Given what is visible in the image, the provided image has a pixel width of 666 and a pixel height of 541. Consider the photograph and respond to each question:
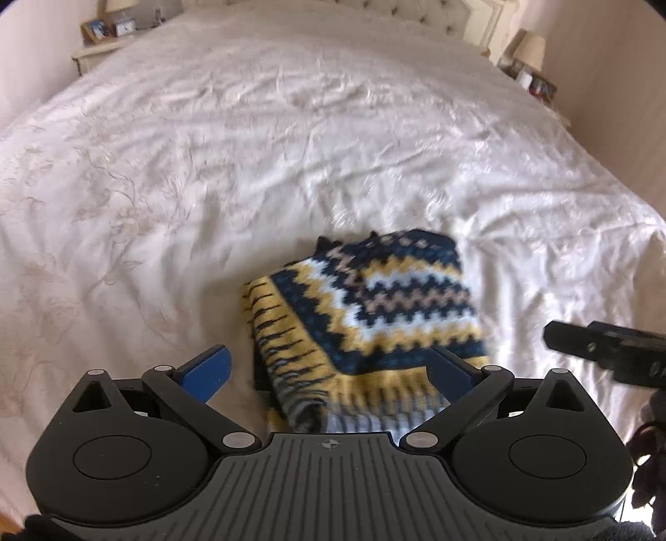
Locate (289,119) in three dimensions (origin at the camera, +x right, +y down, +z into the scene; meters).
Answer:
(-0.059, -0.225, 0.392)

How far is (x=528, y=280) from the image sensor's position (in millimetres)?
314

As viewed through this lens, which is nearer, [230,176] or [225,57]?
[230,176]

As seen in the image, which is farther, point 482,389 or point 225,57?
point 225,57

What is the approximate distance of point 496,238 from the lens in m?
0.340

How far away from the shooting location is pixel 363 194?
329 mm

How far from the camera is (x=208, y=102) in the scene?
385mm

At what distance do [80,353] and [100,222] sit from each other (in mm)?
132

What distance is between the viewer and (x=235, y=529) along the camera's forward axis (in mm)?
38

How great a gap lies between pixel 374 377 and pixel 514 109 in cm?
91.0

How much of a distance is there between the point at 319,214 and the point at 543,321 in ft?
0.882

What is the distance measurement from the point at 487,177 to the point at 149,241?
45.3 centimetres

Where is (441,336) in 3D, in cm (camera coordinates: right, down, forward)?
(8.9, 4.5, 23.9)

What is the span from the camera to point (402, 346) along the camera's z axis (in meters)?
0.230

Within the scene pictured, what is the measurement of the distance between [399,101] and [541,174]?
31.7cm

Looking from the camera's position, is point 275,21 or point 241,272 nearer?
point 241,272

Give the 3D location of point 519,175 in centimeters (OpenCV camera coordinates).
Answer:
(33.2, -18.5, 45.3)

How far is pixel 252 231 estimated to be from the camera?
27.0cm

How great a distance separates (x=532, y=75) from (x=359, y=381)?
1954mm

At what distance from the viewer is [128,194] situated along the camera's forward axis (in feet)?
0.850

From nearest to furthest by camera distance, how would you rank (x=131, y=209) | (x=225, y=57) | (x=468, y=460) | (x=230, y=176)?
1. (x=468, y=460)
2. (x=131, y=209)
3. (x=230, y=176)
4. (x=225, y=57)

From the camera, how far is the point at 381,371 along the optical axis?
218 millimetres

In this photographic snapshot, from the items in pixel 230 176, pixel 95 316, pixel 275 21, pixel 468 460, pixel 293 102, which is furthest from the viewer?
pixel 275 21
